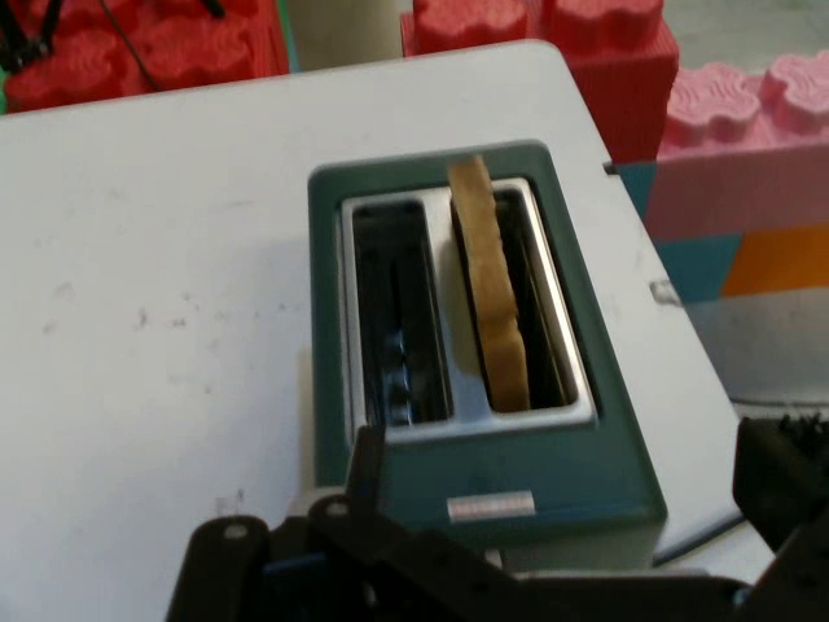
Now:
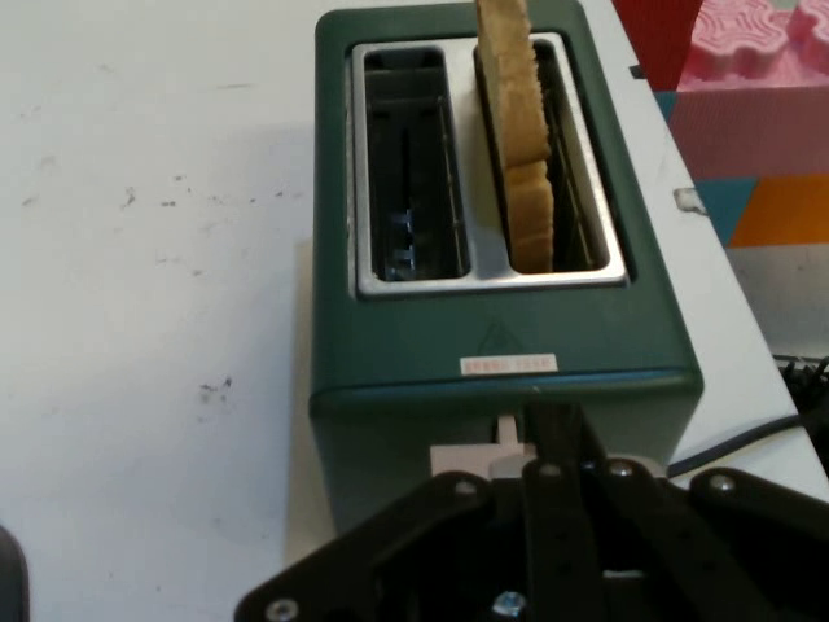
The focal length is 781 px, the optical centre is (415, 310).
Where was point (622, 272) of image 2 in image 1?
[591, 412]
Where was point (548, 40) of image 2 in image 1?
[516, 186]
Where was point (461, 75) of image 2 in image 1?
[440, 223]
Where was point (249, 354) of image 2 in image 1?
[260, 468]
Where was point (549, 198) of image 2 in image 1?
[521, 349]
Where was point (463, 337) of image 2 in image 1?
[448, 479]
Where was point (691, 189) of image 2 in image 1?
[666, 282]
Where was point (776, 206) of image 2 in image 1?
[763, 259]
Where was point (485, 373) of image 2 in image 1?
[470, 515]
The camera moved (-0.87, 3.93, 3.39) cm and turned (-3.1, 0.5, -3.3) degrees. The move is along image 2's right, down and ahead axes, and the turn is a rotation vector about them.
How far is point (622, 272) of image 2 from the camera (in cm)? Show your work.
Same point in image 1: (591, 412)
Lens distortion: small
Corrected for the turn = (591, 412) rotated by (3.1, -0.5, 3.3) degrees = (578, 379)
Disparity in y = 379 - 272 = 107 px
Pixels from centre = 379 - 310 = 69 px
Depth = (focal length * move down - pixels from centre * move ahead) / disparity = (781 * 3.93 - 69 * 3.39) / 107 = (3069.33 - 233.91) / 107 = 2835.42 / 107 = 26.5 cm
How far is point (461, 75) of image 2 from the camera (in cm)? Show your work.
Same point in image 1: (440, 223)
Lens distortion: small
Corrected for the turn = (440, 223) rotated by (3.1, -0.5, 3.3) degrees = (440, 181)
Disparity in y = 181 - 75 = 106 px
Pixels from centre = 181 - 310 = -129 px
Depth = (focal length * move down - pixels from centre * move ahead) / disparity = (781 * 3.93 - (-129) * 3.39) / 106 = (3069.33 - (-437.31)) / 106 = 3506.64 / 106 = 33.1 cm
